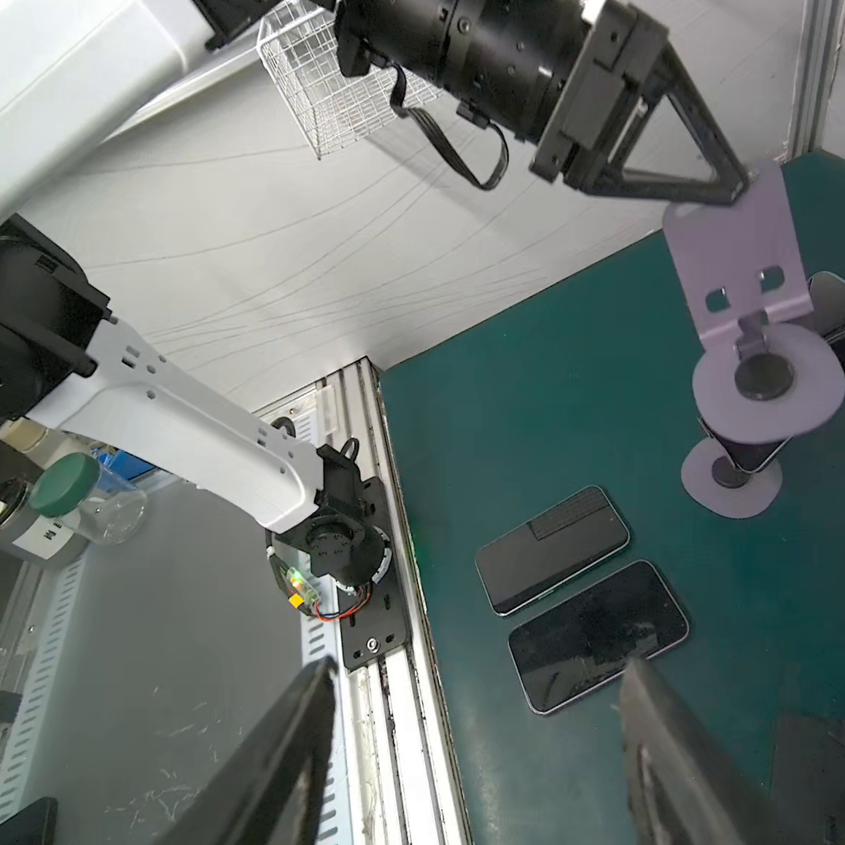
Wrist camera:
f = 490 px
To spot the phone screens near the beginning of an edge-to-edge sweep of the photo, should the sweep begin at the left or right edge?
Right.

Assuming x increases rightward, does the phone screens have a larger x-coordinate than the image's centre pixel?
Yes.

